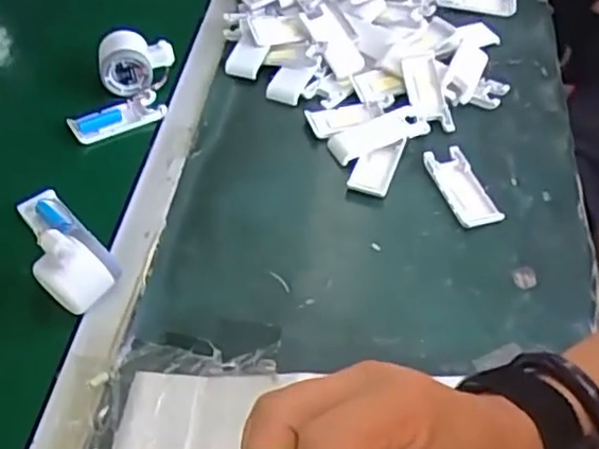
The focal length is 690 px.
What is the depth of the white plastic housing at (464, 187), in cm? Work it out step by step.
Endpoints: (429, 151), (480, 226)
Real span ≈ 9.2 cm
Apparent span = √((480 − 429)² + (226 − 151)²) = 91 px
Distance from the camera = focal length × real span ÷ apparent span = 690 × 9.2 ÷ 91 = 69.8 cm
